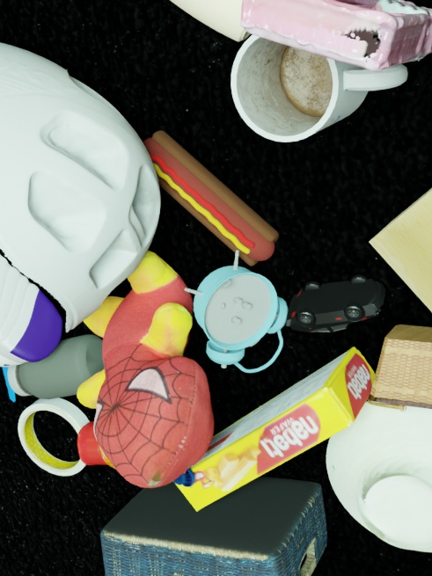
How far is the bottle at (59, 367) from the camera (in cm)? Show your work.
Opposite edges: (8, 392), (101, 347)
Physical size ≈ 11.0 cm
Size in pixels = sqrt((101 - 8)^2 + (392 - 347)^2) = 103 px
Focal length ≈ 810 px
Distance = focal length * physical size / size in pixels = 810 * 11.0 / 103 = 86.5 cm
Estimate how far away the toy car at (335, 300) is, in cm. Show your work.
Opposite edges: (288, 311), (385, 298)
Physical size ≈ 8.7 cm
Size in pixels = sqrt((385 - 288)^2 + (311 - 298)^2) = 98 px
Distance = focal length * physical size / size in pixels = 810 * 8.7 / 98 = 71.9 cm
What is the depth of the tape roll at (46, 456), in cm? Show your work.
Opposite edges: (56, 398), (57, 476)
Physical size ≈ 8.9 cm
Size in pixels = sqrt((57 - 56)^2 + (476 - 398)^2) = 78 px
Distance = focal length * physical size / size in pixels = 810 * 8.9 / 78 = 92.4 cm
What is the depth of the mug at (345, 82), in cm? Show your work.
Opposite edges: (239, 49), (403, 83)
Physical size ≈ 12.9 cm
Size in pixels = sqrt((403 - 239)^2 + (83 - 49)^2) = 167 px
Distance = focal length * physical size / size in pixels = 810 * 12.9 / 167 = 62.6 cm
